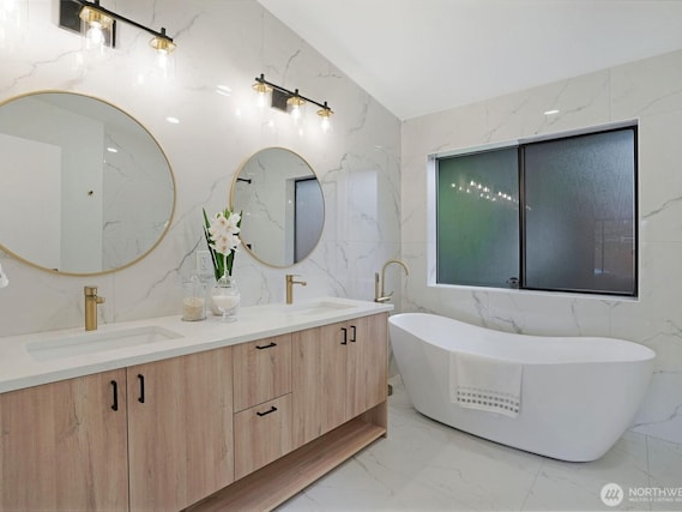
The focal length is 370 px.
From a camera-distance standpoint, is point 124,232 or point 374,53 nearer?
point 124,232

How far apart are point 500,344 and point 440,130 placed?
1.98 m

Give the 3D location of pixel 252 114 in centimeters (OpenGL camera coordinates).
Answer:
(-57, 91, -232)

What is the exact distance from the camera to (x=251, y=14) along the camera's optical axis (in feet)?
7.58

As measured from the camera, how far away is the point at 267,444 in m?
1.71

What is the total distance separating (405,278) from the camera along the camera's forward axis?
3698 mm

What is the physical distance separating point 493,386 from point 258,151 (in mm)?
2077

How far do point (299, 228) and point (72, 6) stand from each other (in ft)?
5.42

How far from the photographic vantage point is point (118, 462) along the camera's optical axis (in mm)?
1216

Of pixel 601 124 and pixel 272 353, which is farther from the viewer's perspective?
pixel 601 124

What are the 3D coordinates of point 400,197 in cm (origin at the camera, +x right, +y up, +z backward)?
(59, 59, -369)

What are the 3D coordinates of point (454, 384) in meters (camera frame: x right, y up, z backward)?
(0.73, -0.82, -2.39)

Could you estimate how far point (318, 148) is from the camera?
109 inches

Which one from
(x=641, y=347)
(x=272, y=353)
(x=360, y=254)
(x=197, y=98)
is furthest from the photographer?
(x=360, y=254)

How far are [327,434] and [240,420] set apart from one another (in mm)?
1026

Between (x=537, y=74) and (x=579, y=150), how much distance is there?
2.25ft

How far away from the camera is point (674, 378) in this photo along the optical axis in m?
2.48

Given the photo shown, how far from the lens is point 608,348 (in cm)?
255

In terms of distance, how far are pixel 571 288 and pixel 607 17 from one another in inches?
73.6

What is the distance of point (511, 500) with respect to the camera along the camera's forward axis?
6.17 ft

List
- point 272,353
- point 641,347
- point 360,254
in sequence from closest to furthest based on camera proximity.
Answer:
point 272,353
point 641,347
point 360,254

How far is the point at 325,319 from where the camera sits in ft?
6.51

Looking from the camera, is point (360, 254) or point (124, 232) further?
point (360, 254)
